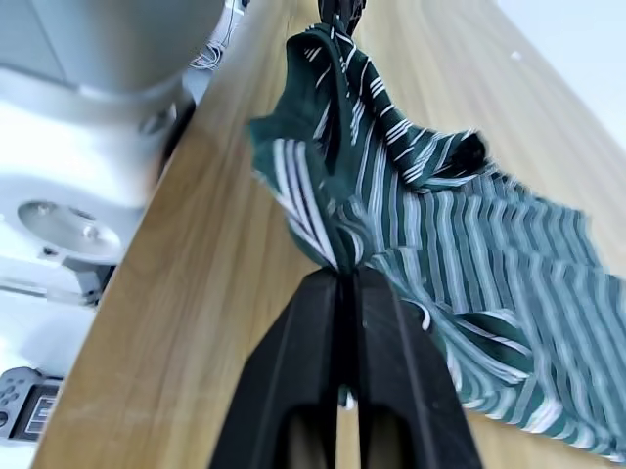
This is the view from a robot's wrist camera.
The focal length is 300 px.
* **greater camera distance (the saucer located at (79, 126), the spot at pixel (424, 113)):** Not in frame.
* **cloth in view:** Y.
* **estimated 3D distance, the spot at pixel (79, 29) to the spot at pixel (44, 54):** 20 mm.
